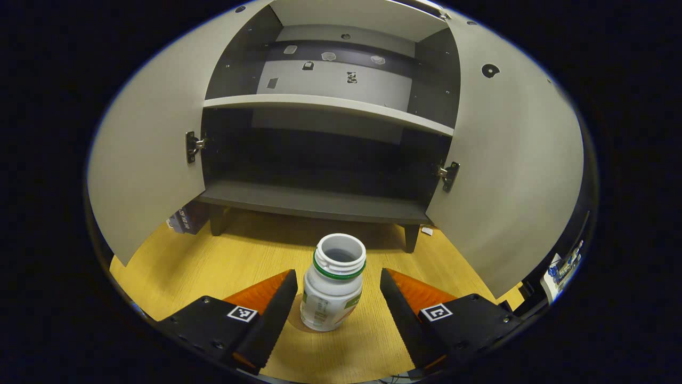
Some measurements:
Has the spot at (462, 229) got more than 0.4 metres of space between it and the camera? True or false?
false

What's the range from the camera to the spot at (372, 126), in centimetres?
46.4 centimetres

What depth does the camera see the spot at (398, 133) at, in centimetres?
47.5 centimetres

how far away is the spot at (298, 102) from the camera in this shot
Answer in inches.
8.2 inches

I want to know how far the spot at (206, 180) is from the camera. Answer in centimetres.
27.2 centimetres

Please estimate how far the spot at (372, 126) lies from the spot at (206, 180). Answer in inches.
18.1 inches

